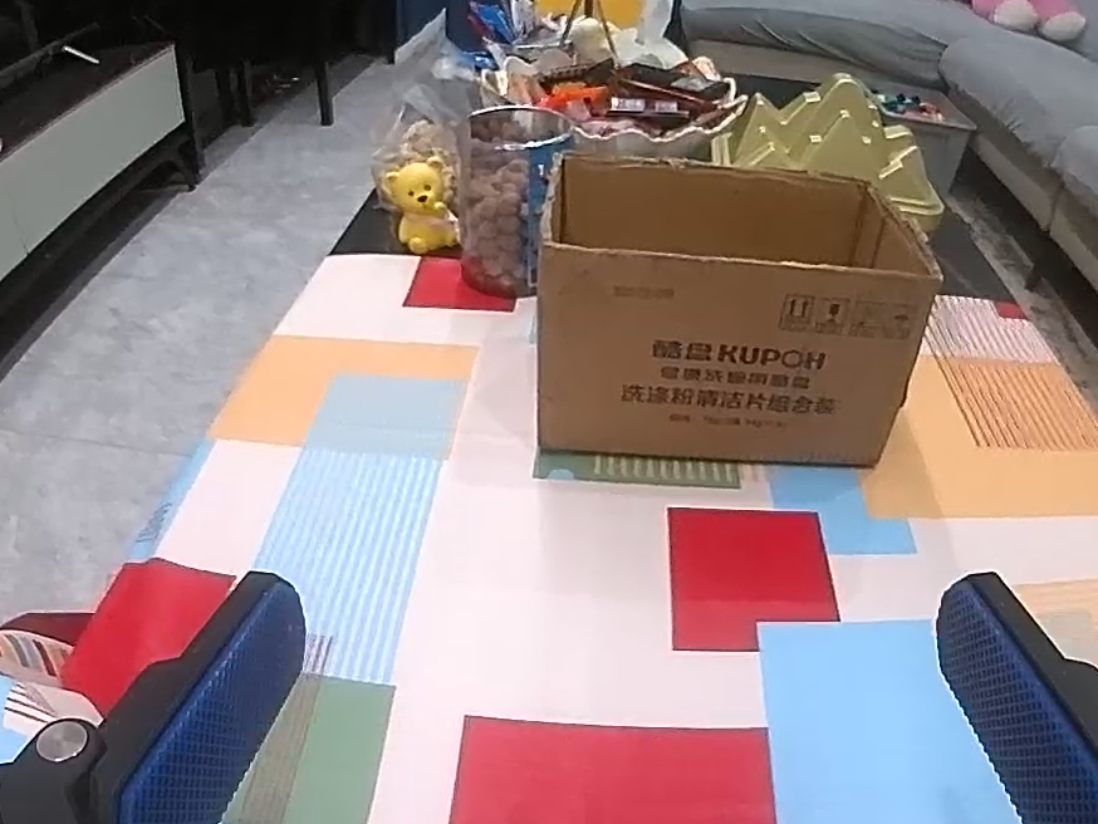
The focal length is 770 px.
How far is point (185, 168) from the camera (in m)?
1.699
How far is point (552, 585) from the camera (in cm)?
41.7
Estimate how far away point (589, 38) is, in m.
1.086
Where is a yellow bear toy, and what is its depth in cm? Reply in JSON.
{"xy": [422, 202], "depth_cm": 67.9}
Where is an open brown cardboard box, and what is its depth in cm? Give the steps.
Pixel: (730, 322)
Edge pixels: (535, 298), (925, 334)
Size in the image = sqrt((925 - 535)^2 + (334 - 298)^2) = 392 px
True size ≈ 23.0 cm
Distance = focal length * true size / size in the image = 770 * 23.0 / 392 = 45.2 cm
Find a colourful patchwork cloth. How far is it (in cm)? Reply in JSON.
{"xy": [579, 636], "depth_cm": 39.1}
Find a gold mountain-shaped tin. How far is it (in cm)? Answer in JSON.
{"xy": [831, 133], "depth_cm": 61.6}
